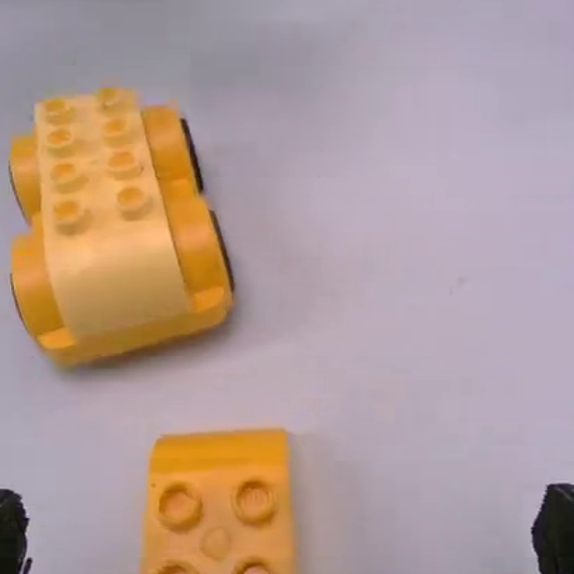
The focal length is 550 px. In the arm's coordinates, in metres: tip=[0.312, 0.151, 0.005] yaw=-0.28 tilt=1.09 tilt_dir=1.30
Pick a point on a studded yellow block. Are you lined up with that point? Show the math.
Studded yellow block: at (218, 549)
Where the gripper would land if lowered straight down: (287, 551)
Gap right in the picture ≈ -0.015 m
Gap up in the picture ≈ 0.000 m
Picture right, in the arm's axes = (cos(yaw), sin(yaw)) = (cos(-0.28), sin(-0.28)) = (0.961, -0.276)
Picture up, in the arm's axes = (-sin(yaw), cos(yaw)) = (0.276, 0.961)
Move = gap right · picture right + gap up · picture up = -0.015 · (0.961, -0.276) + 0.000 · (0.276, 0.961) = (-0.014, 0.004) m
New position = tip + move = (0.312, 0.151) + (-0.014, 0.004) = (0.298, 0.155) m
Distance to move = √((-0.014)² + 0.004²) = 0.015 m
Lined up (within 0.02 m)? 0.015 < 0.02, so yes
